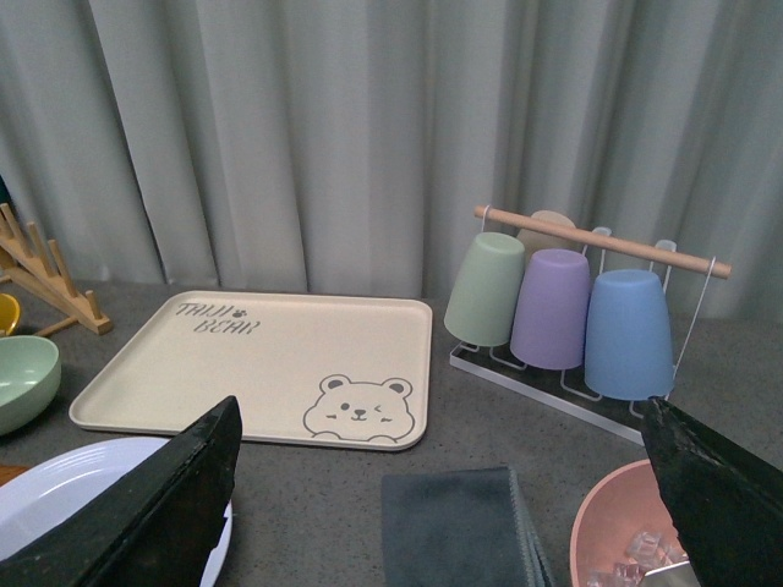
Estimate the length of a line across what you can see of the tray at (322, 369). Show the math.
Actual span ≈ 38.1 cm
Opposite edges: (113, 359), (428, 376)
Apparent span = √((428 − 113)² + (376 − 359)²) = 315 px
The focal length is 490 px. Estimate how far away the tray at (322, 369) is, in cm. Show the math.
Depth = focal length × actual span / apparent span = 490 × 38.1 / 315 = 59.3 cm
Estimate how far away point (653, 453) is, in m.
0.10
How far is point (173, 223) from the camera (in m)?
0.70
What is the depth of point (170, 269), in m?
0.75
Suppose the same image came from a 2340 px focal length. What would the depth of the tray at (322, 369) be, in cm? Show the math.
Depth = focal length × actual span / apparent span = 2340 × 38.1 / 315 = 283.0 cm
